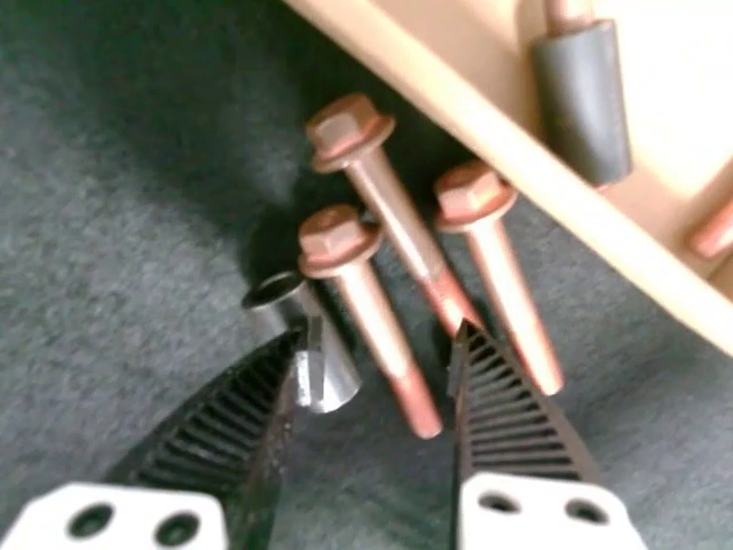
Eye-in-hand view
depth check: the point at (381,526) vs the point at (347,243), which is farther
The point at (381,526).
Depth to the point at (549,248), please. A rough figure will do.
Around 132 mm.
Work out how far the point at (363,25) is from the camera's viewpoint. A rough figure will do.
Around 75 mm.
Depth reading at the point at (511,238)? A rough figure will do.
Around 130 mm.
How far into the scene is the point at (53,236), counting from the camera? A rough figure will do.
Around 119 mm.
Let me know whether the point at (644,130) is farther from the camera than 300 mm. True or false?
False.
